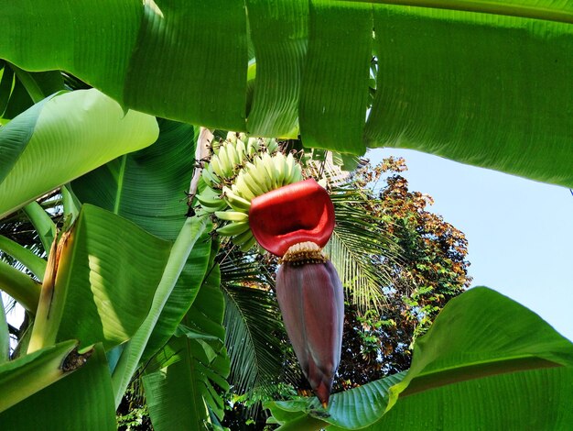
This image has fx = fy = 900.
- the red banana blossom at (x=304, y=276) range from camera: 178 centimetres
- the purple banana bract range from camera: 171 centimetres
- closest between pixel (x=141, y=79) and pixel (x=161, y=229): Pixel (x=141, y=79)
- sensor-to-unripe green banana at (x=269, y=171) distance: 208 centimetres
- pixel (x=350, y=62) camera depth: 175 centimetres
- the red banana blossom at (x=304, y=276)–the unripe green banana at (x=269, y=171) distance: 38 centimetres
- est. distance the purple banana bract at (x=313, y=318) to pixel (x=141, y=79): 56 centimetres
